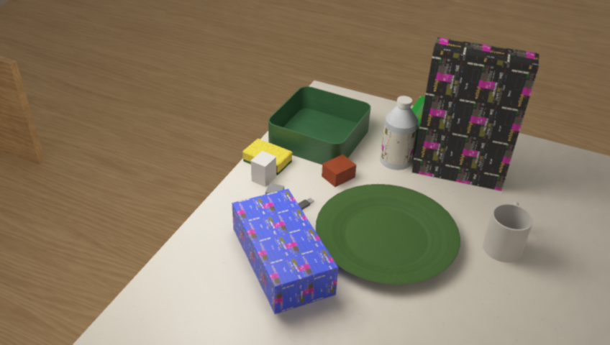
1. quick check: the box at [473, 111] or the bin at [319, 123] closer to cam? Reply in plain English.
That would be the box.
2. Distance of the spot at pixel [438, 158] from the lens? Reply in plain English.
It's about 1.27m away.
3. How far does the camera sit from the block at [263, 169]? Reply in plain English.
About 1.23m.
